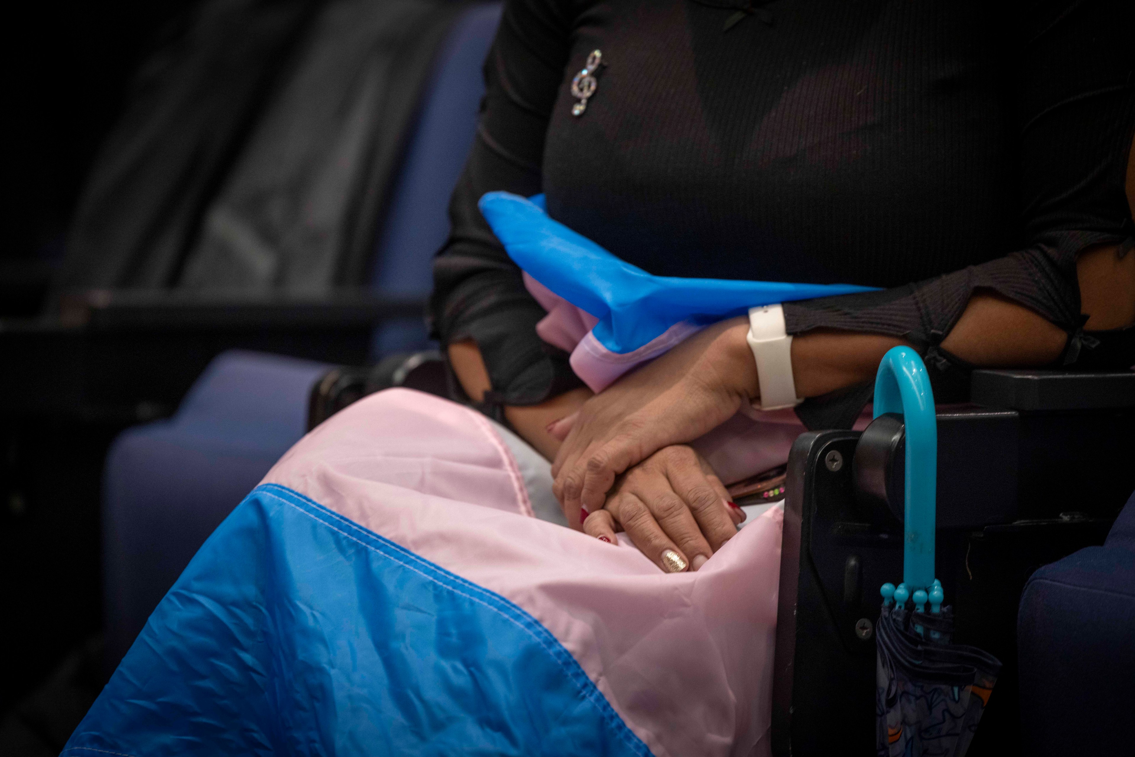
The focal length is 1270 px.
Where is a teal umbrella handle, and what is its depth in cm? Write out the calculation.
Location: (919, 459)
Edges: (904, 347), (924, 599)
Apparent span = √((924 − 904)² + (599 − 347)²) = 253 px
True span ≈ 12.4 cm
Depth = focal length × true span ÷ apparent span = 1270 × 12.4 ÷ 253 = 62.2 cm
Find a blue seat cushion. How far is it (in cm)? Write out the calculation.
Location: (193, 476)
Edges: (107, 659), (279, 358)
Apparent span = √((279 − 107)² + (659 − 358)²) = 347 px
True span ≈ 35.7 cm
Depth = focal length × true span ÷ apparent span = 1270 × 35.7 ÷ 347 = 130.7 cm
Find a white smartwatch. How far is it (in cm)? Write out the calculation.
Location: (772, 358)
Edges: (764, 305), (780, 409)
Apparent span = √((780 − 764)² + (409 − 305)²) = 105 px
True span ≈ 6.1 cm
Depth = focal length × true span ÷ apparent span = 1270 × 6.1 ÷ 105 = 73.8 cm
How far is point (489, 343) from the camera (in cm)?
89.1
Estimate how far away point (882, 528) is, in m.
0.656
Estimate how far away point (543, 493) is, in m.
0.809
